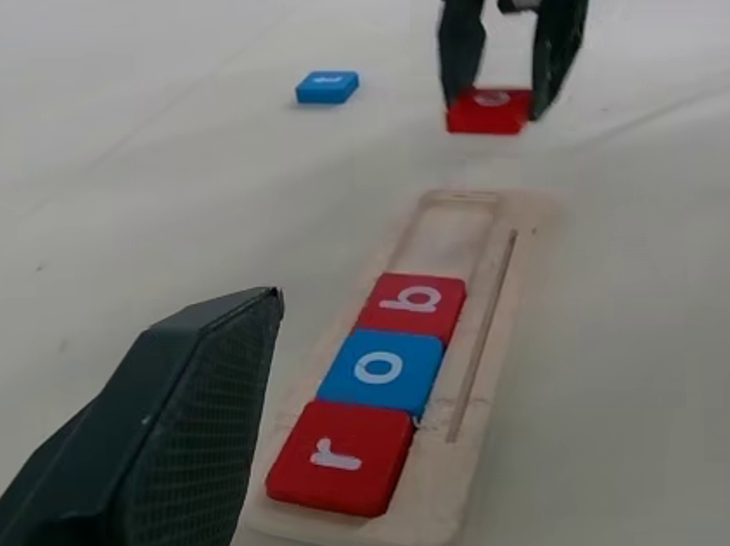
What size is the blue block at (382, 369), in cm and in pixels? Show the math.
Physical size ≈ 3.1 cm
Opposite edges: (334, 360), (433, 379)
Size in pixels = √((433 - 334)² + (379 - 360)²) = 101 px
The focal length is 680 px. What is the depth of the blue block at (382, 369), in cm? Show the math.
Distance from the camera = focal length · physical size / size in pixels = 680 · 3.1 / 101 = 20.9 cm
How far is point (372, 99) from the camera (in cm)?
42.1
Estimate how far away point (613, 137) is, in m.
0.35
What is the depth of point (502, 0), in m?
0.30
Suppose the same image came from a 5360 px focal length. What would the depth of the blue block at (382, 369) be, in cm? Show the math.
Distance from the camera = focal length · physical size / size in pixels = 5360 · 3.1 / 101 = 164.5 cm
